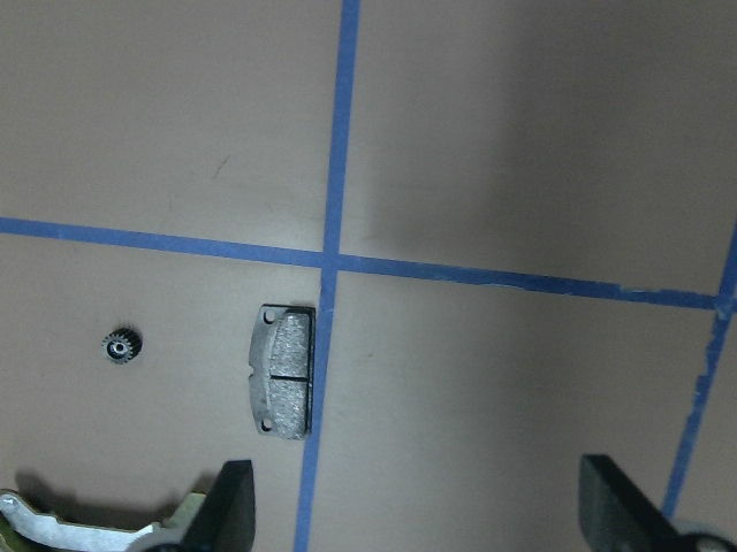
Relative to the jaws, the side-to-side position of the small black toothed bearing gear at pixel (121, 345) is 17.4 cm left.
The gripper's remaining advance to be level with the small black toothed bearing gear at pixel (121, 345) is 18.1 cm.
